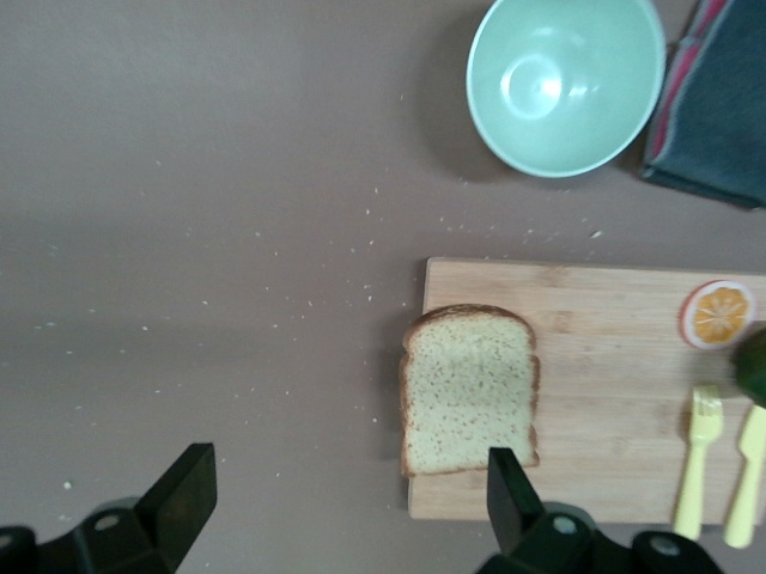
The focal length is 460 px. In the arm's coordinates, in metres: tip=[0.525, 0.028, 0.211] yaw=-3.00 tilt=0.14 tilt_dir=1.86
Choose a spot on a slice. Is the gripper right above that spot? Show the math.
Slice: at (469, 377)
Going straight down, the gripper lands at: (364, 297)
Error right in the picture ≈ 0.081 m
Error up in the picture ≈ -0.057 m
Picture right, in the arm's axes = (cos(yaw), sin(yaw)) = (cos(-3.00), sin(-3.00)) = (-0.990, -0.141)
Picture up, in the arm's axes = (-sin(yaw), cos(yaw)) = (0.141, -0.990)
Move = error right × picture right + error up × picture up = 0.081 × (-0.990, -0.141) + (-0.057) × (0.141, -0.990) = (-0.088, 0.045) m
New position = tip + move = (0.525, 0.028) + (-0.088, 0.045) = (0.437, 0.073) m
Length of the move = √((-0.088)² + 0.045²) = 0.099 m
Lined up (within 0.02 m)? 0.099 ≥ 0.02, so no
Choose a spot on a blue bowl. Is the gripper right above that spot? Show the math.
Blue bowl: at (565, 77)
Going straight down, the gripper lands at: (364, 297)
Error right in the picture ≈ 0.141 m
Error up in the picture ≈ 0.160 m
Picture right, in the arm's axes = (cos(yaw), sin(yaw)) = (cos(-3.00), sin(-3.00)) = (-0.990, -0.141)
Picture up, in the arm's axes = (-sin(yaw), cos(yaw)) = (0.141, -0.990)
Move = error right × picture right + error up × picture up = 0.141 × (-0.990, -0.141) + 0.160 × (0.141, -0.990) = (-0.117, -0.178) m
New position = tip + move = (0.525, 0.028) + (-0.117, -0.178) = (0.408, -0.150) m
Length of the move = √((-0.117)² + (-0.178)²) = 0.213 m
Lined up (within 0.02 m)? 0.213 ≥ 0.02, so no
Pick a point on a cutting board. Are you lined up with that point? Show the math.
Cutting board: at (620, 371)
Going straight down, the gripper lands at: (364, 297)
Error right in the picture ≈ 0.209 m
Error up in the picture ≈ -0.062 m
Picture right, in the arm's axes = (cos(yaw), sin(yaw)) = (cos(-3.00), sin(-3.00)) = (-0.990, -0.141)
Picture up, in the arm's axes = (-sin(yaw), cos(yaw)) = (0.141, -0.990)
Move = error right × picture right + error up × picture up = 0.209 × (-0.990, -0.141) + (-0.062) × (0.141, -0.990) = (-0.216, 0.032) m
New position = tip + move = (0.525, 0.028) + (-0.216, 0.032) = (0.309, 0.060) m
Length of the move = √((-0.216)² + 0.032²) = 0.218 m
Lined up (within 0.02 m)? 0.218 ≥ 0.02, so no
